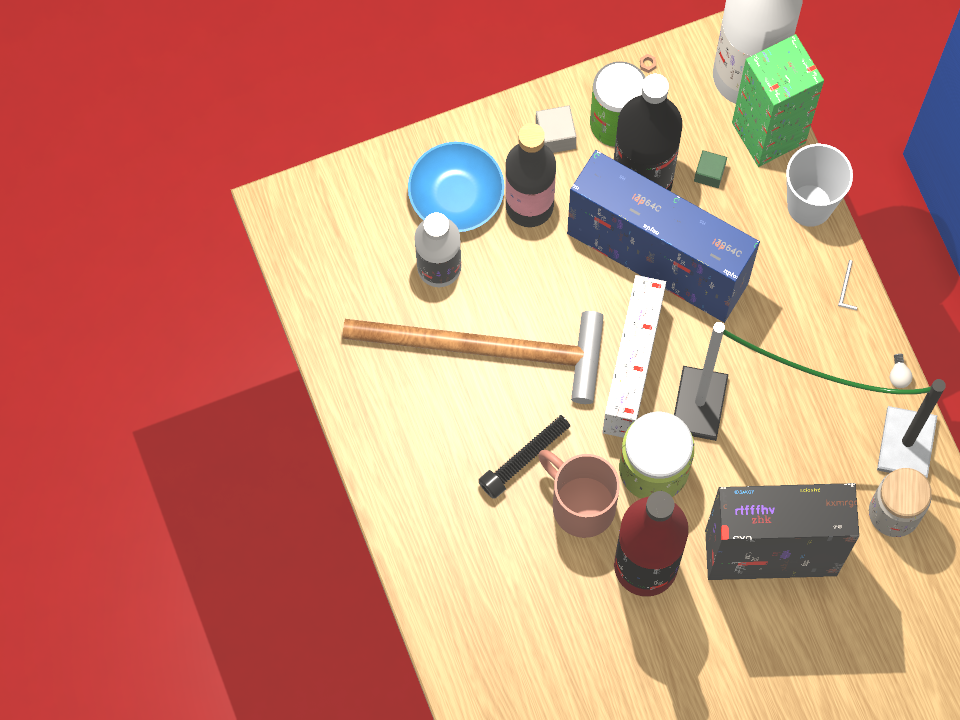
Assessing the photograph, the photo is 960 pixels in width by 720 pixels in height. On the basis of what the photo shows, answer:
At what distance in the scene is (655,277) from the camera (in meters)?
3.265

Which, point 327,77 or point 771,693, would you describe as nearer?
point 771,693

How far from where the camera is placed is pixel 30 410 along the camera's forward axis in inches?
164.18

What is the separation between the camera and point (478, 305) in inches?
129.15

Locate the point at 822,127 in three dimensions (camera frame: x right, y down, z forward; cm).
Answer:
(54.8, -37.2, 429.7)

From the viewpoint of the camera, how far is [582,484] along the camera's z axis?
3210 millimetres

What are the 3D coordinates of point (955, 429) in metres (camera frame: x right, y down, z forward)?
(0.734, 0.107, 4.150)

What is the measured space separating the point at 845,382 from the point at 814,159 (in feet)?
1.131

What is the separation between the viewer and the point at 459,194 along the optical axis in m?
3.318

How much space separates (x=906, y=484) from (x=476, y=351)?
53.9 cm

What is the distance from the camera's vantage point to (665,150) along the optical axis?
123.54 inches

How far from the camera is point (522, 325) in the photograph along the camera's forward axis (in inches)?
128.84

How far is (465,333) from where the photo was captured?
3249 millimetres

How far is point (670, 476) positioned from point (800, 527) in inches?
7.59

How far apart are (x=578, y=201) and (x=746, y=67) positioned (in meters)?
0.253

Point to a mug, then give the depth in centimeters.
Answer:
(582, 492), 320.7 centimeters

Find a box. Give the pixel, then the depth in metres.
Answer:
(777, 100), 3.138 metres

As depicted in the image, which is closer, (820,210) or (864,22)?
(820,210)
